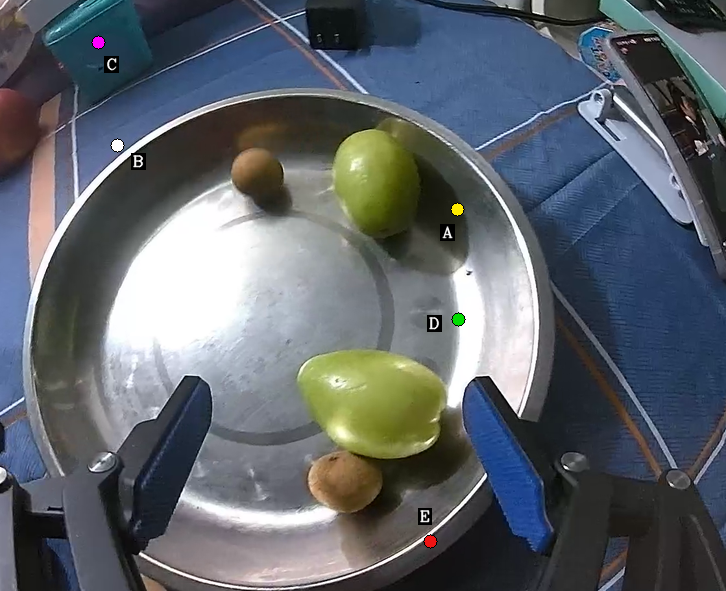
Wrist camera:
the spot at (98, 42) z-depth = 21.9 centimetres
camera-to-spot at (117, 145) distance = 23.0 centimetres
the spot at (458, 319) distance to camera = 17.2 centimetres
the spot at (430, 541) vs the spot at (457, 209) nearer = The spot at (430, 541)
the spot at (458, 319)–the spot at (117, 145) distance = 25.2 centimetres
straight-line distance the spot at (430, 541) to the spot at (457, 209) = 14.0 centimetres
